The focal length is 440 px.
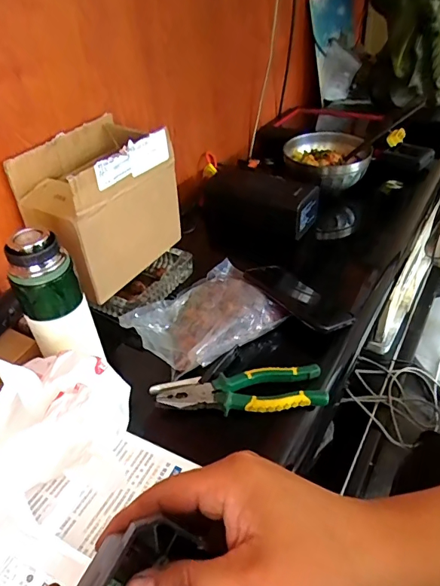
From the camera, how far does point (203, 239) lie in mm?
841

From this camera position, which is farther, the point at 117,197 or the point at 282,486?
the point at 117,197

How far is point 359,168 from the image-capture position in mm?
803

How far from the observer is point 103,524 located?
0.42 meters

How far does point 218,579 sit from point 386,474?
73.6 centimetres

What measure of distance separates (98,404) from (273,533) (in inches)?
12.15

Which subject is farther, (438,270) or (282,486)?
(438,270)

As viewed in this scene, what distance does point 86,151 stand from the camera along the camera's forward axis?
24.77 inches

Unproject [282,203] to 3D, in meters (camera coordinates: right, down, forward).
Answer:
(0.103, -0.147, 0.730)

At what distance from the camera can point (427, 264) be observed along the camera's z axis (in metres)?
1.16

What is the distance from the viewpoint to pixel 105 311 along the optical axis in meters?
0.64

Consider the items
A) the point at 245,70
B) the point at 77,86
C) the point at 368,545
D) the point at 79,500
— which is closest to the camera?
the point at 368,545

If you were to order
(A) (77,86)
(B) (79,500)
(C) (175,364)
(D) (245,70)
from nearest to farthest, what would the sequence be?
(B) (79,500) < (C) (175,364) < (A) (77,86) < (D) (245,70)

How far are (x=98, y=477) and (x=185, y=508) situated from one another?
0.841 ft

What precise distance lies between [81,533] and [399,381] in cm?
70.6

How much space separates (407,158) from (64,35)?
68.7 cm

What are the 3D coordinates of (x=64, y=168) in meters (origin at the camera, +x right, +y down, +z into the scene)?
(-0.213, -0.171, 0.607)

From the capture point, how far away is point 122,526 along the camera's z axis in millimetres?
239

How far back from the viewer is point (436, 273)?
3.912 feet

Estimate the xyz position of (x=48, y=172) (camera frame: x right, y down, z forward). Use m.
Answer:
(-0.226, -0.158, 0.584)

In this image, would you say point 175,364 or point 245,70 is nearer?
point 175,364

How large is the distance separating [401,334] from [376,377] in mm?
138

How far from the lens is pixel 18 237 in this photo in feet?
1.43
